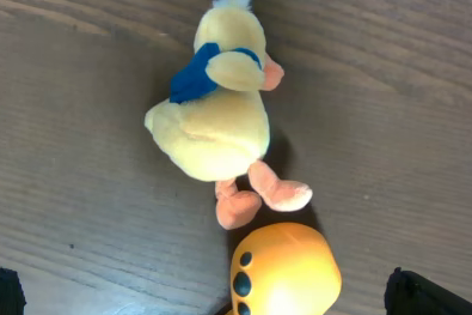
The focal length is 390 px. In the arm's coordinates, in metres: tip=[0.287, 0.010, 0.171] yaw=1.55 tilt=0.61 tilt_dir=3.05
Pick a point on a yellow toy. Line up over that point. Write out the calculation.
Yellow toy: at (206, 125)
Going straight down, the gripper lands at: (183, 241)
Error right in the image ≈ 0.011 m
Error up in the image ≈ 0.069 m
Image right, in the arm's axes = (cos(yaw), sin(yaw)) = (cos(1.55), sin(1.55)) = (0.021, 1.000)
Image up, in the arm's axes = (-sin(yaw), cos(yaw)) = (-1.000, 0.021)
Move = error right * image right + error up * image up = 0.011 * (0.021, 1.000) + 0.069 * (-1.000, 0.021) = (-0.069, 0.012) m
Target = tip + move = (0.287, 0.010) + (-0.069, 0.012) = (0.218, 0.022) m
Distance to move = sqrt((-0.069)^2 + 0.012^2) = 0.070 m
Lined up before moving (within 0.02 m)? 0.070 >= 0.02, so no
